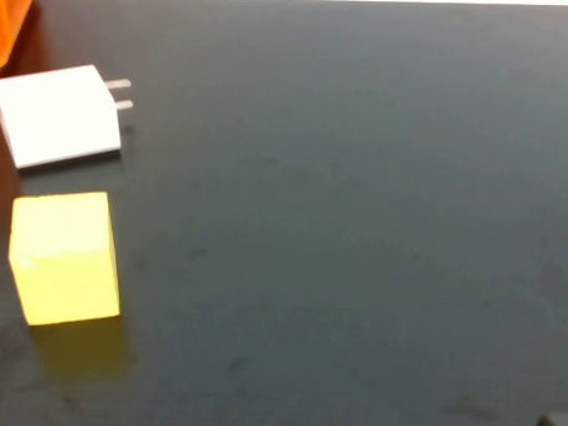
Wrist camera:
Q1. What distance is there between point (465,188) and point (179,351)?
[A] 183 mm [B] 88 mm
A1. [A]

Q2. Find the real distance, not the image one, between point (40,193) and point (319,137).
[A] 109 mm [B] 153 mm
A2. [B]

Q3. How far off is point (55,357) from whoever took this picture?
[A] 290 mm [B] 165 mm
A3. [A]

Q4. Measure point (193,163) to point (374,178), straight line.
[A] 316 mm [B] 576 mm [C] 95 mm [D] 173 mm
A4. [C]

